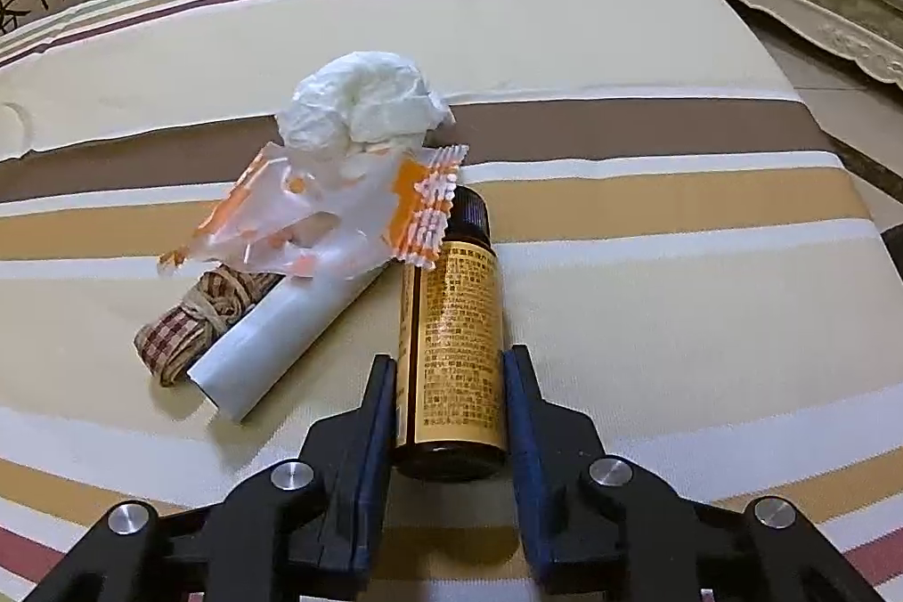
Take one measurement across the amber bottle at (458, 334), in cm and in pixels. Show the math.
Actual size ≈ 2.2 cm
Edges: (399, 334), (504, 334)
Size in the image = 504 − 399 = 105 px
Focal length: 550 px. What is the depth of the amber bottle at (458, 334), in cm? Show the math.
Depth = focal length × actual size / size in the image = 550 × 2.2 / 105 = 11.5 cm
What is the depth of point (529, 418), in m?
0.09
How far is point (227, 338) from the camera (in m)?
0.12
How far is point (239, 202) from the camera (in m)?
0.14
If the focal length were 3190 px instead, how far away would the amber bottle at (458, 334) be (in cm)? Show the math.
Depth = focal length × actual size / size in the image = 3190 × 2.2 / 105 = 66.8 cm
